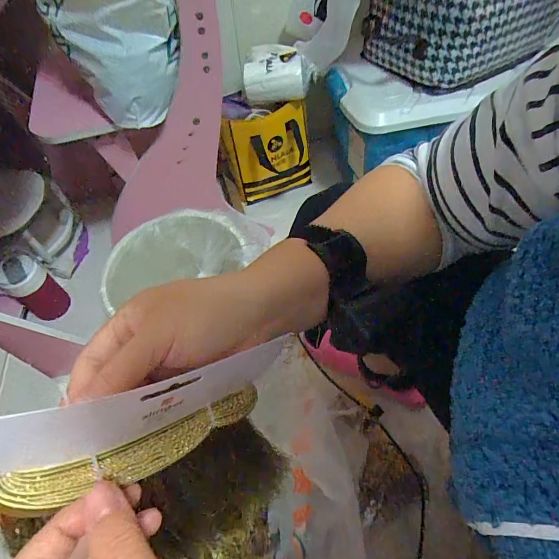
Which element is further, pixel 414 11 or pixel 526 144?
pixel 414 11

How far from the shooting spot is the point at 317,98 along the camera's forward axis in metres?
0.96

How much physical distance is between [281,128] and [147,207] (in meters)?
0.38

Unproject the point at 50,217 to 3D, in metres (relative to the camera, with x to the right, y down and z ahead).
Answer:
(-0.622, -0.169, 1.002)

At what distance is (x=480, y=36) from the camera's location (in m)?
0.69

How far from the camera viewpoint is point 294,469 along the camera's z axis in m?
0.54

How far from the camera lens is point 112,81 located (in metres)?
0.58

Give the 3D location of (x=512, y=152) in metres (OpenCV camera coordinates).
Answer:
(0.144, -0.079, 0.230)

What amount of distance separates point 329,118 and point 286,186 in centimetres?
22.3

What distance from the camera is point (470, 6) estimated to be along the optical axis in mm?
646

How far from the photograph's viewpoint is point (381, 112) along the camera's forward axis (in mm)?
783

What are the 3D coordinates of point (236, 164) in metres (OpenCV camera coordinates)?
(-0.110, -0.299, 0.957)

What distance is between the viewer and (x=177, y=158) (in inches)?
29.81

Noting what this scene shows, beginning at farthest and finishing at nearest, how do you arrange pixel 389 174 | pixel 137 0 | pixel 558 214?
pixel 137 0 → pixel 389 174 → pixel 558 214

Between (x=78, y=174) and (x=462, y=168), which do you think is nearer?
(x=462, y=168)

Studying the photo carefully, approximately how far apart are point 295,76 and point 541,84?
0.75 meters

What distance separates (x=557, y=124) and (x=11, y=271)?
909 millimetres

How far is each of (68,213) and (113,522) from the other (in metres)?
1.09

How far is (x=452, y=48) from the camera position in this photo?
2.322 feet

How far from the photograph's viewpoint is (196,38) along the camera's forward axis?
0.60m

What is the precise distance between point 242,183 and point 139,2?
0.52 meters

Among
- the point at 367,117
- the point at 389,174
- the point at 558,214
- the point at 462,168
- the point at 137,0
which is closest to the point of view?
the point at 558,214

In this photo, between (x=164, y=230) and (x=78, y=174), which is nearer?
(x=164, y=230)
